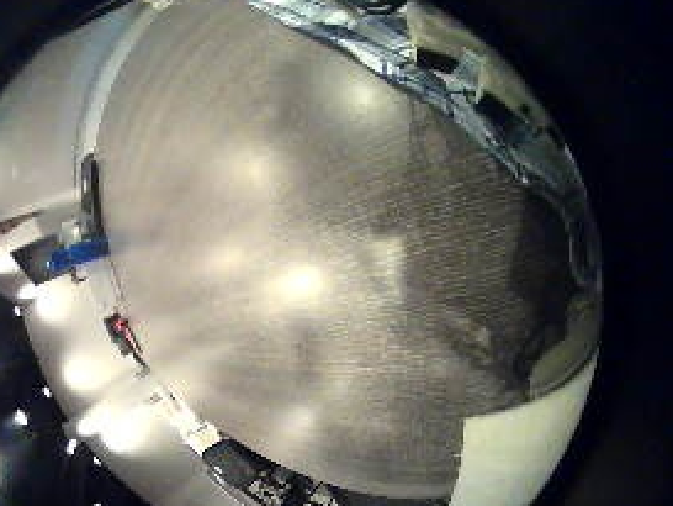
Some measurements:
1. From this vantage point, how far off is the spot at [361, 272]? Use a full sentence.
From where the picture was taken, the spot at [361, 272] is about 9.4 centimeters away.
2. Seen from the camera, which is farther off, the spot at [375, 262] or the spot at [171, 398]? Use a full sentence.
For the spot at [375, 262] versus the spot at [171, 398], the deeper object is the spot at [171, 398].
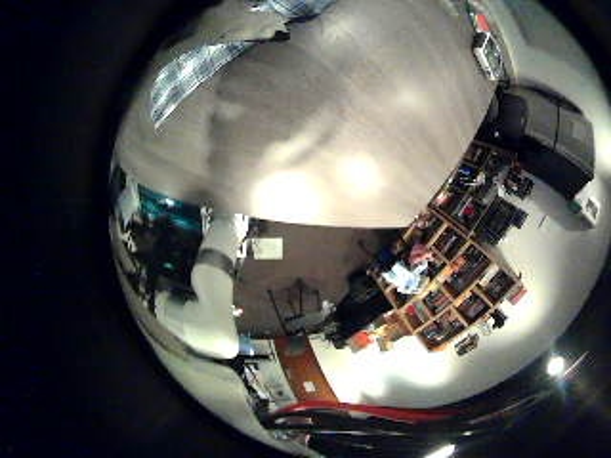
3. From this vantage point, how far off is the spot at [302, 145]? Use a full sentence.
From where the picture was taken, the spot at [302, 145] is about 23.0 centimeters away.
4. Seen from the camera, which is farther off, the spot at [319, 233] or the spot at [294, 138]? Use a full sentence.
For the spot at [319, 233] versus the spot at [294, 138], the deeper object is the spot at [319, 233].
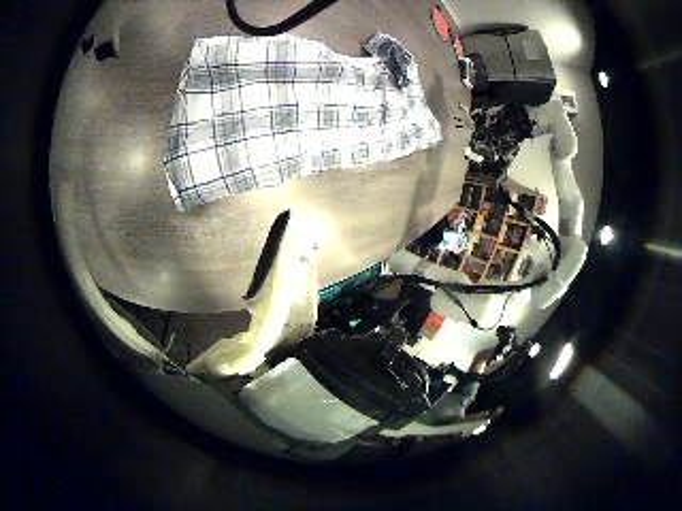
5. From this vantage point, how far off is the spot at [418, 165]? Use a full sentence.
From where the picture was taken, the spot at [418, 165] is about 43.6 centimeters away.
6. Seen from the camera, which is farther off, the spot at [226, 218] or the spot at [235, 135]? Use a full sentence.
For the spot at [226, 218] versus the spot at [235, 135], the deeper object is the spot at [226, 218].
